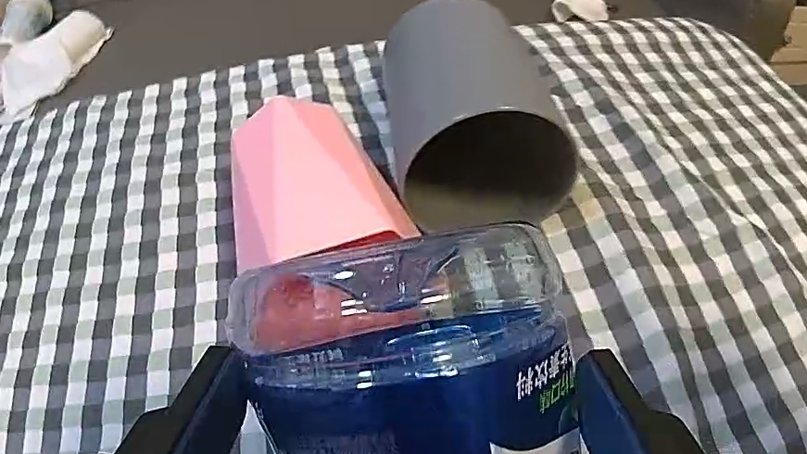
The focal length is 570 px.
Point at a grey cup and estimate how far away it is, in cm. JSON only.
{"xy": [484, 150], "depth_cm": 26.4}
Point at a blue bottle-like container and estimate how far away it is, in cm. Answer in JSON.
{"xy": [411, 372], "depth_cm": 8.8}
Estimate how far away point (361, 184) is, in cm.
18.4
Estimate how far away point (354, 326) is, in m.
0.096
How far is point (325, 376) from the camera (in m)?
0.091
